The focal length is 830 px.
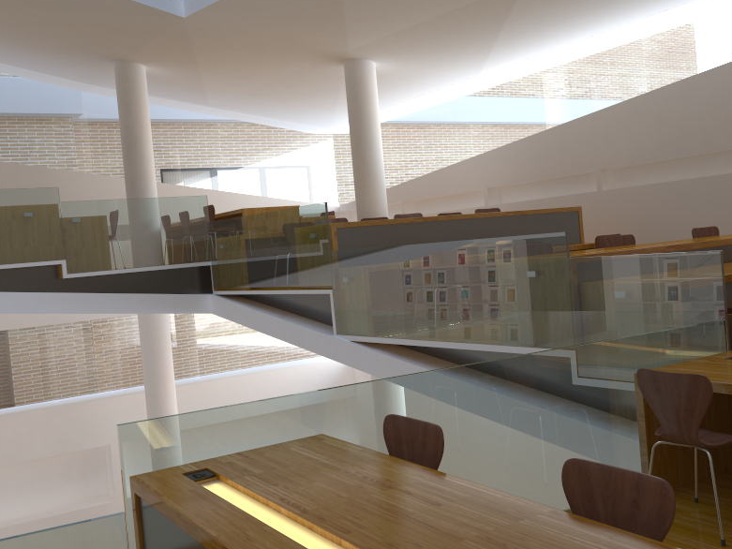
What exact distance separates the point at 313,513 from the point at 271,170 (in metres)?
13.2

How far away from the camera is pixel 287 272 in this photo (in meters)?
8.28

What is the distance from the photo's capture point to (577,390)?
156 inches

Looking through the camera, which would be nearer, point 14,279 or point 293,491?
point 293,491

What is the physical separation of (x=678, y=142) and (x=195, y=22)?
18.6 ft

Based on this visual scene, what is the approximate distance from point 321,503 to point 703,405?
1777 mm

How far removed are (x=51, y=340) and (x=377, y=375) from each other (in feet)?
26.3

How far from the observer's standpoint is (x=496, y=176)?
457 inches

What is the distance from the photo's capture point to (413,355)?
273 inches

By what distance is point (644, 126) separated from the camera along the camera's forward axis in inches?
365

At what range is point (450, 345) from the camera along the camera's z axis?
633cm

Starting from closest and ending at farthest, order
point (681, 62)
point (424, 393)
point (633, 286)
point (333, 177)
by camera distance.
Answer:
point (424, 393) → point (633, 286) → point (681, 62) → point (333, 177)

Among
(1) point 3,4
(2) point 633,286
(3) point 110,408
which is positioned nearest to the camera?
(2) point 633,286

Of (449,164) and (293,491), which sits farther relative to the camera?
(449,164)

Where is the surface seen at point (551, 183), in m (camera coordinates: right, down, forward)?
(2.48, -1.22, 10.98)

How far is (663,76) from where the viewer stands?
9139 mm

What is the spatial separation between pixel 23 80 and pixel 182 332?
4.73 m

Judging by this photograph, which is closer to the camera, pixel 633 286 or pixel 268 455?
pixel 268 455

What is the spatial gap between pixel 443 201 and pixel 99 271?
230 inches

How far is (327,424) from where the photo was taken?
11.1ft

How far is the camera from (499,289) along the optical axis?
584cm

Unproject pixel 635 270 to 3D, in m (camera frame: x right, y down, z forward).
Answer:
(1.60, -0.02, 4.86)

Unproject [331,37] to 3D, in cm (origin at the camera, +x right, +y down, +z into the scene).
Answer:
(-42, -288, 1011)
